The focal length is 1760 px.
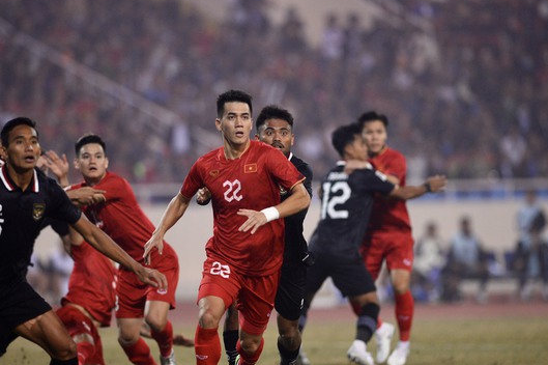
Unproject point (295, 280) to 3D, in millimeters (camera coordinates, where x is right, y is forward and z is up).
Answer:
(196, 15811, -881)

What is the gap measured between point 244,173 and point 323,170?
30.0m

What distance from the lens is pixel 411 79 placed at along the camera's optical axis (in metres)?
51.3

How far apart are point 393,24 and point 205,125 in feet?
31.6

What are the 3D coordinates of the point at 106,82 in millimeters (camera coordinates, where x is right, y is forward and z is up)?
(-4514, 47238, 2689)

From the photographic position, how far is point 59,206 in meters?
13.2

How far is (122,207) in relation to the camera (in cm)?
1816

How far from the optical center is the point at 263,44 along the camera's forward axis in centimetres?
5145

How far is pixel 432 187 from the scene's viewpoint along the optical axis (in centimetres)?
2107

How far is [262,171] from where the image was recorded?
575 inches

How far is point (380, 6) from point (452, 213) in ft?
38.5

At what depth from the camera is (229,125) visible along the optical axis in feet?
48.3

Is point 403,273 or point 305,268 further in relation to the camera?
point 403,273

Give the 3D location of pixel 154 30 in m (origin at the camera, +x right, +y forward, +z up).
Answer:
(-3.41, 50.31, 4.35)

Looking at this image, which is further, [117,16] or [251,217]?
[117,16]

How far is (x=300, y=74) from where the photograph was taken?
5033cm

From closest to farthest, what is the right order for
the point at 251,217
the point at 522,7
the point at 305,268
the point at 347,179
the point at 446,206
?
1. the point at 251,217
2. the point at 305,268
3. the point at 347,179
4. the point at 446,206
5. the point at 522,7

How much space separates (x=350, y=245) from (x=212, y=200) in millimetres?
5841

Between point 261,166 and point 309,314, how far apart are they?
78.5 feet

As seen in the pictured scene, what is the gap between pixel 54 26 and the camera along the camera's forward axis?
48423 mm

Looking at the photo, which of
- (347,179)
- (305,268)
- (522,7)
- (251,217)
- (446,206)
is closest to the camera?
(251,217)

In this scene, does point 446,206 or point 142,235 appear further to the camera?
point 446,206

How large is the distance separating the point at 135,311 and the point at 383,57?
34604 mm
